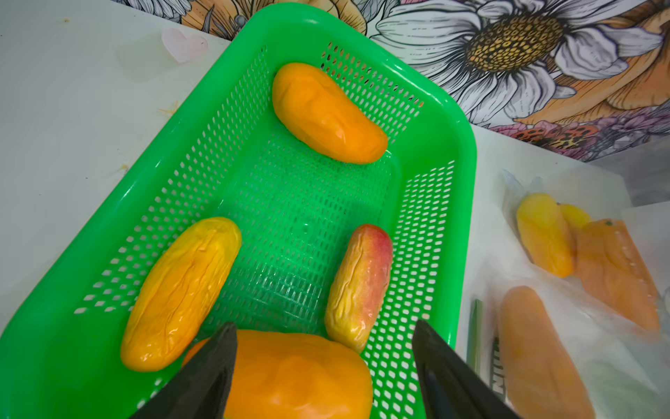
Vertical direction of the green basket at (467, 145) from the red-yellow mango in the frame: up
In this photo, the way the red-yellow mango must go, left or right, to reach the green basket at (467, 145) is right.
